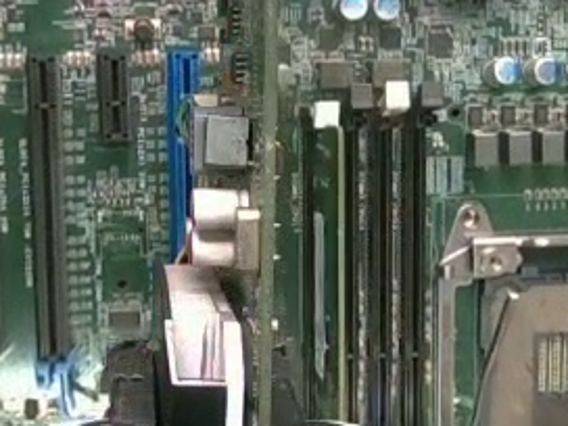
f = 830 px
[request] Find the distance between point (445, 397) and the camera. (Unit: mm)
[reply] Its depth is about 272 millimetres.
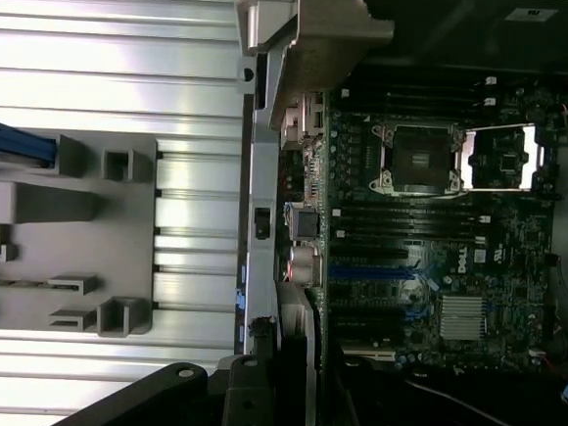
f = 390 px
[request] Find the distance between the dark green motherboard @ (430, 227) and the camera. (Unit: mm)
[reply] Its depth is about 395 millimetres.
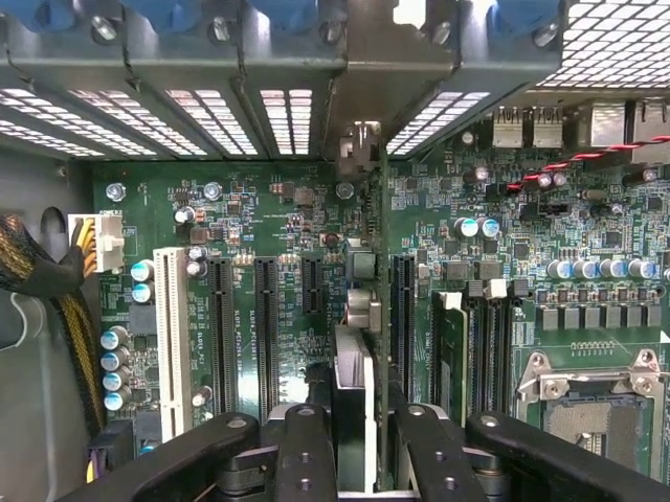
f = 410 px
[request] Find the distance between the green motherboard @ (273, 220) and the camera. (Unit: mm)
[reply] Its depth is about 185 millimetres.
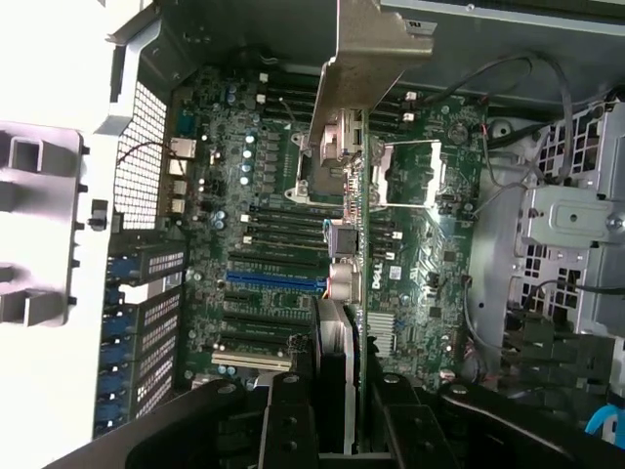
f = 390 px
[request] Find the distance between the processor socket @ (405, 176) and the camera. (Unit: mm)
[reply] Its depth is about 388 millimetres.
